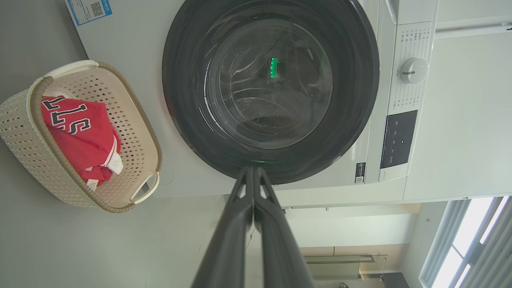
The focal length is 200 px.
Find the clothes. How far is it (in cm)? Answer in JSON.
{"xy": [80, 135], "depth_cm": 32.3}
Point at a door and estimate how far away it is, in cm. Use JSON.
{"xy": [272, 92], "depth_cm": 48.8}
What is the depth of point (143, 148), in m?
0.483
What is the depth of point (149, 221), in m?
0.631
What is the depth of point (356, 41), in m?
0.389
